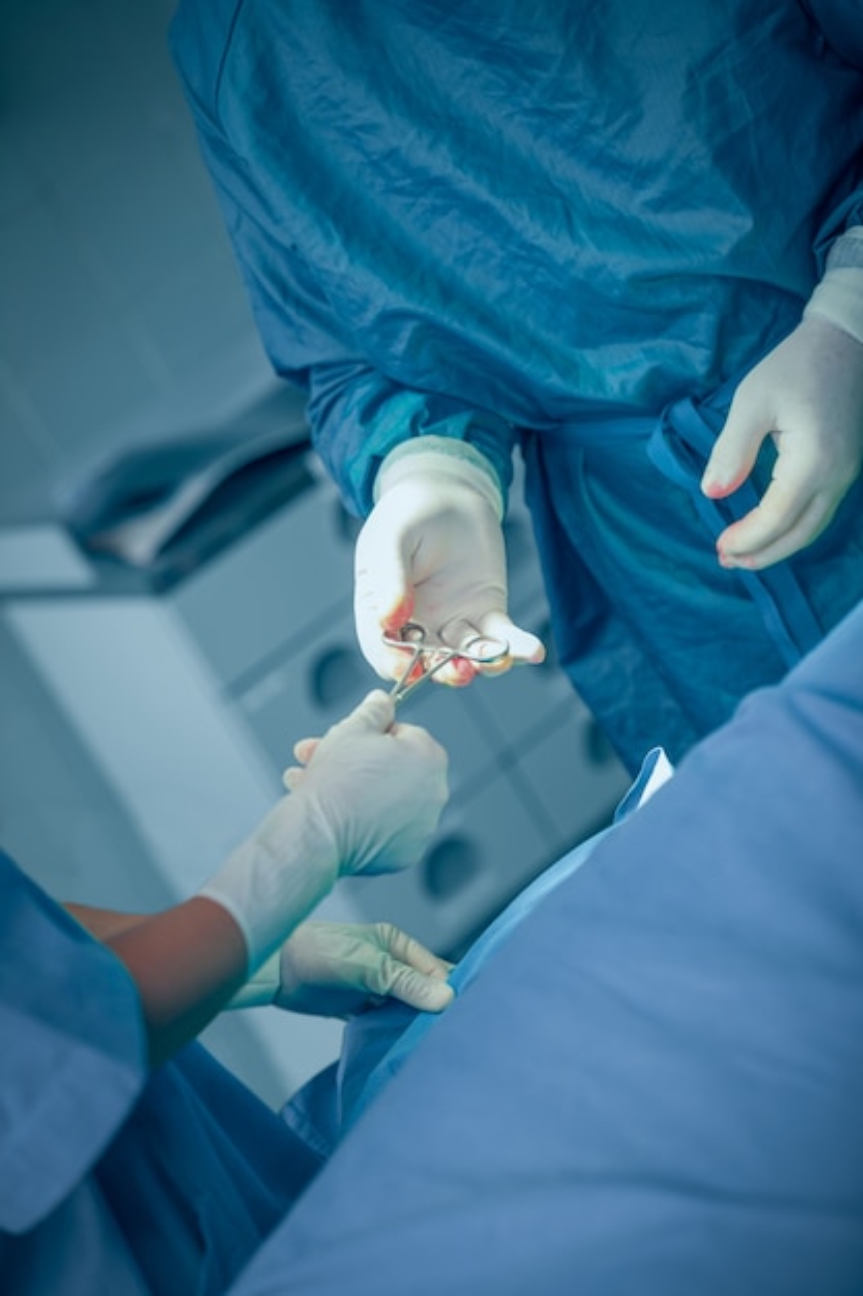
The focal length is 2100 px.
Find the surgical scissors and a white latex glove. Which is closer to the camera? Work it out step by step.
Surgical scissors: pixel (437, 655), depth ≈ 149.0 cm
White latex glove: pixel (336, 822), depth ≈ 132.5 cm
Compare the depths: 132.5 < 149.0
Closer to the camera: white latex glove
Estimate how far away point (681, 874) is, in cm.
111.9
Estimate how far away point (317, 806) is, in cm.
132.9
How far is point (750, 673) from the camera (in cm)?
174.1
